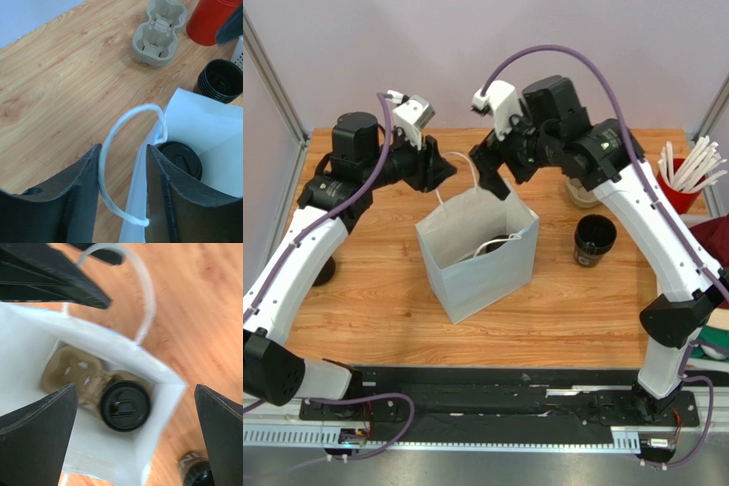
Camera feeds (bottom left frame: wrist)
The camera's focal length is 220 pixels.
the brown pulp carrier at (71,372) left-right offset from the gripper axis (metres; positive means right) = -0.131
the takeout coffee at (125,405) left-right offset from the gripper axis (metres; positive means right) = -0.020
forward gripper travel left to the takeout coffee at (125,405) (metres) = 0.094
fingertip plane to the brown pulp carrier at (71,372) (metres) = 0.179
